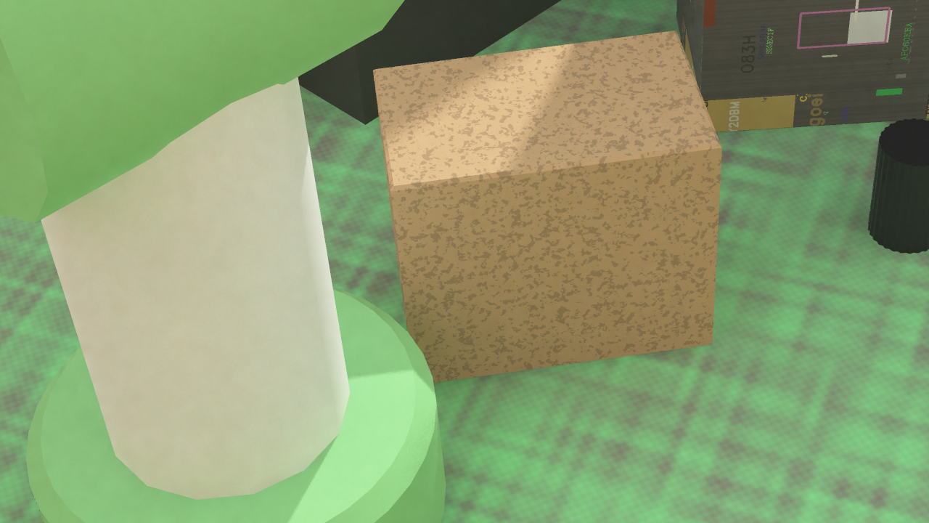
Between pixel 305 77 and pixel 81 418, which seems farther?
pixel 305 77

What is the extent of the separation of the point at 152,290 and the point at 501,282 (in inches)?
4.20

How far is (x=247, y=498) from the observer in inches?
13.06

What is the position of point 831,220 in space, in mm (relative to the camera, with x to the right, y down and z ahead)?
(95, -11, 433)

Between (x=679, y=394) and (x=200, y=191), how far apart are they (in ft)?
0.499

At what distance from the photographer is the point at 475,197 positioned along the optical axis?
1.186ft

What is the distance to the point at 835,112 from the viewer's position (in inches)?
18.02

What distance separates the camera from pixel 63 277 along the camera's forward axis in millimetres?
306

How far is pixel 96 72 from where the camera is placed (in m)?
0.243

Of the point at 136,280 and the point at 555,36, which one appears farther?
the point at 555,36

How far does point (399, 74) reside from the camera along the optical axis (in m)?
0.387

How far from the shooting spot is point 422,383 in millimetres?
354

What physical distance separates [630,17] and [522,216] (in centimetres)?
15.8

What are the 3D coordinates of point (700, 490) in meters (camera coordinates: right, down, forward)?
(0.053, 0.051, 0.370)

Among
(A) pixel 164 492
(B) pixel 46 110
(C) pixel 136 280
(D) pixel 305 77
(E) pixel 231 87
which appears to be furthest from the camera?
(D) pixel 305 77

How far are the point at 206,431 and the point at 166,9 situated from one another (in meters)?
0.101

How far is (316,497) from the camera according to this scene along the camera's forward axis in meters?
0.331

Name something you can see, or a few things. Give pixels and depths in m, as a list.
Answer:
- box (552, 204): 0.366 m
